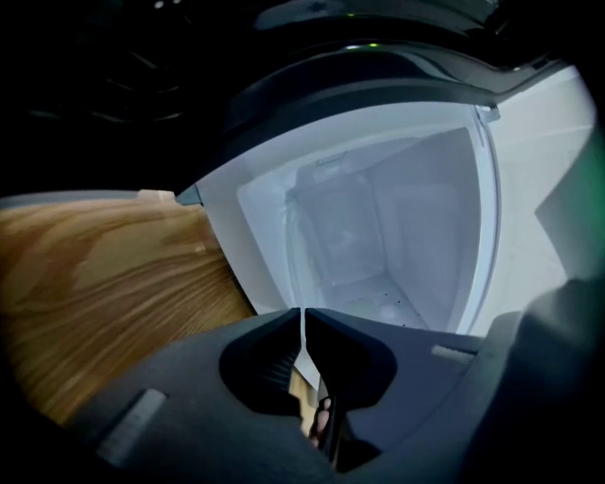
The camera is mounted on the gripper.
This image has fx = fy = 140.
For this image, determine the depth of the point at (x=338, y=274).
Maybe 36.5 cm.
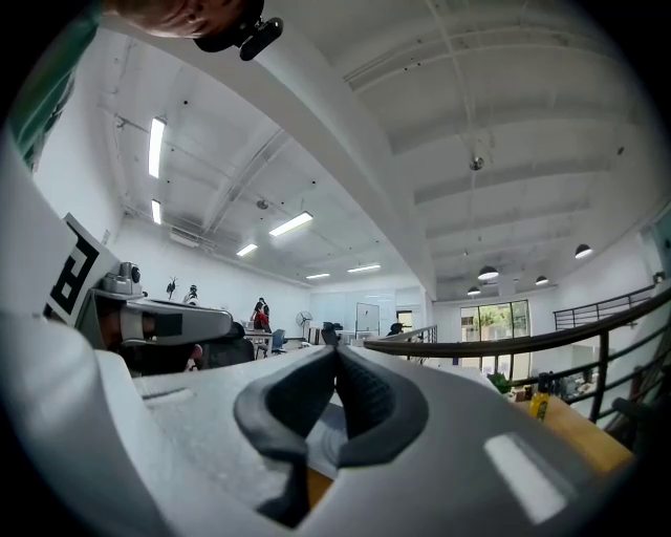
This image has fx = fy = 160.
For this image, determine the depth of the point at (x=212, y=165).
Maybe 239.5 cm.
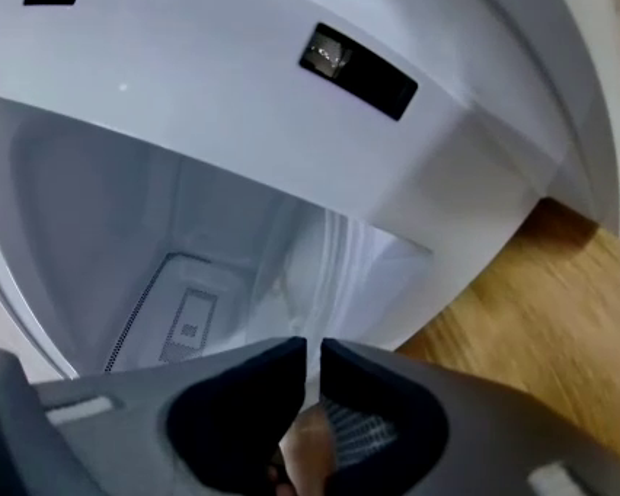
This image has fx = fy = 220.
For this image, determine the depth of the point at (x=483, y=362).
Maybe 8.5 cm.
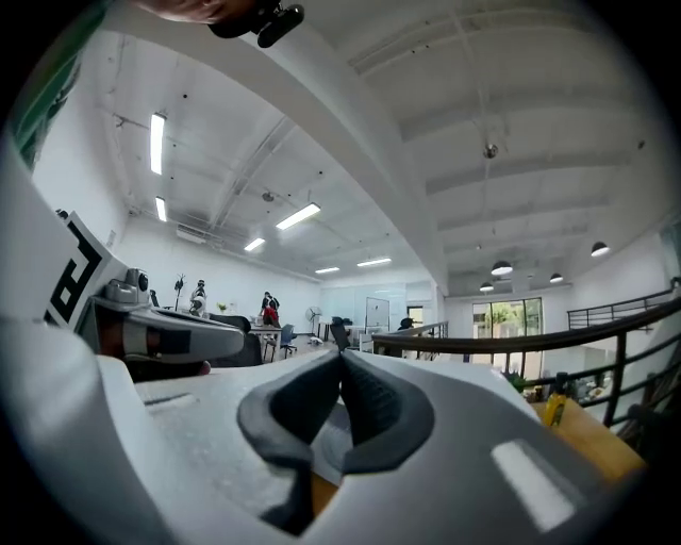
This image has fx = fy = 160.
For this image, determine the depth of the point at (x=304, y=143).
Maybe 232.6 cm.
